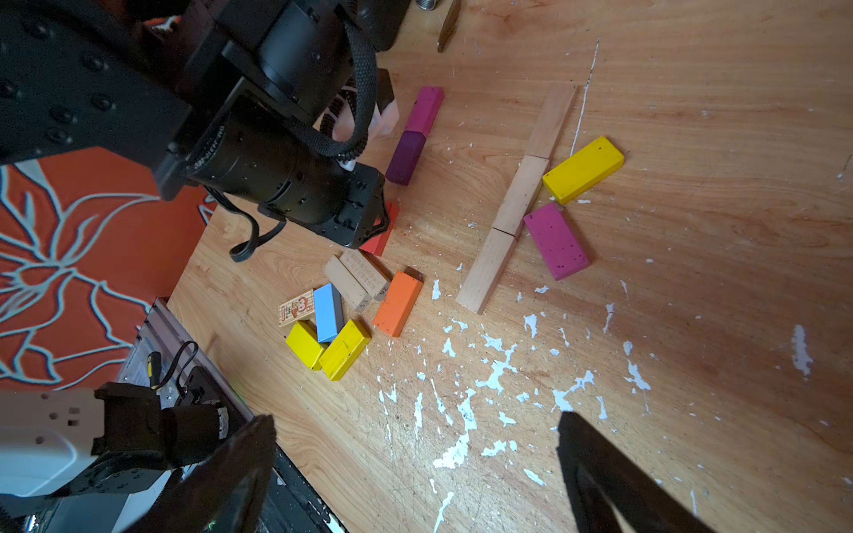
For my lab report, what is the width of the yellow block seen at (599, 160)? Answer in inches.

1.3in

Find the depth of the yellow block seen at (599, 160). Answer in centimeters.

26.4cm

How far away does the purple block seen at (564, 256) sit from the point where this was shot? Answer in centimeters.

25.3cm

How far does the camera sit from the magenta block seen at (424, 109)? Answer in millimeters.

373mm

